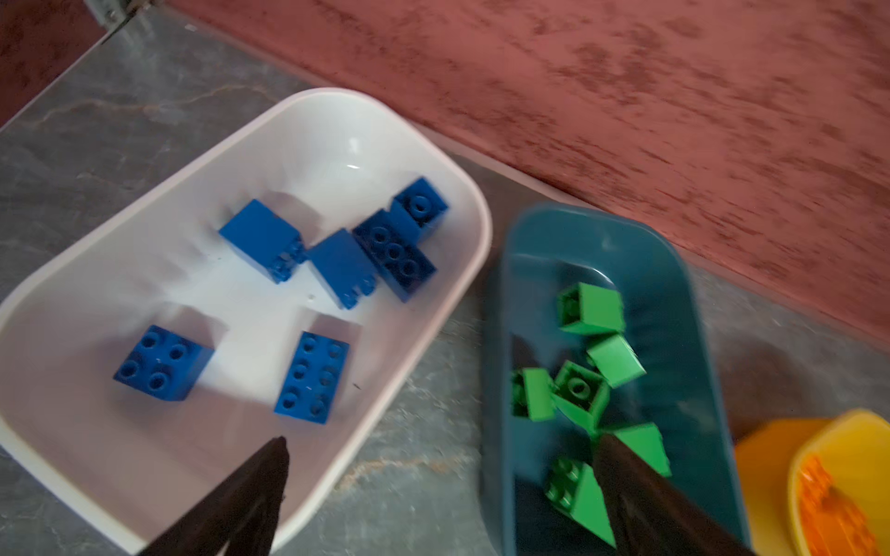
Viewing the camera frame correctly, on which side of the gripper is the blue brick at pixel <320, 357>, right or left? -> left
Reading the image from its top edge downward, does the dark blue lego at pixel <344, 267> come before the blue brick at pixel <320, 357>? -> yes
